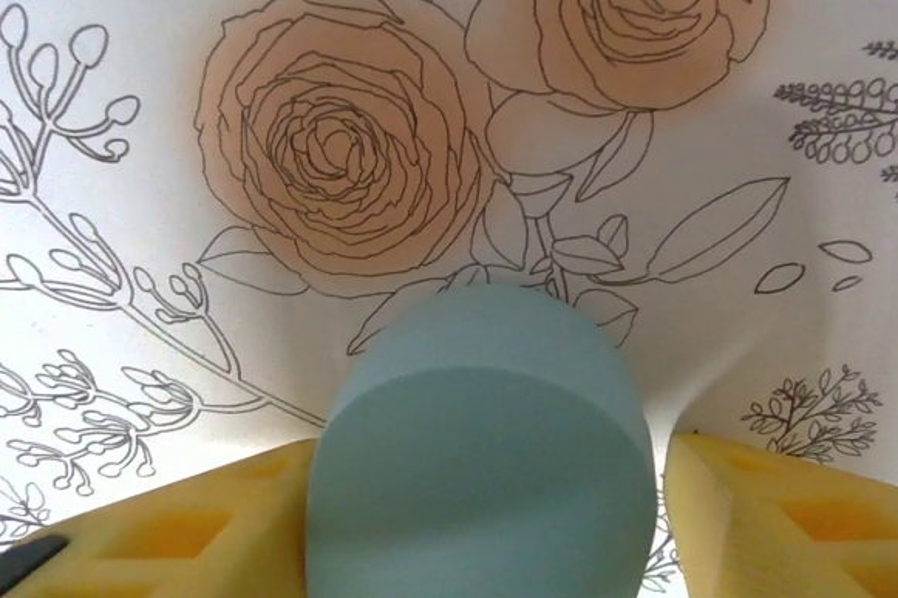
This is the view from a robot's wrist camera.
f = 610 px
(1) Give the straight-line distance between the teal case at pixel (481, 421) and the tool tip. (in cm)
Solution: ~2.5cm
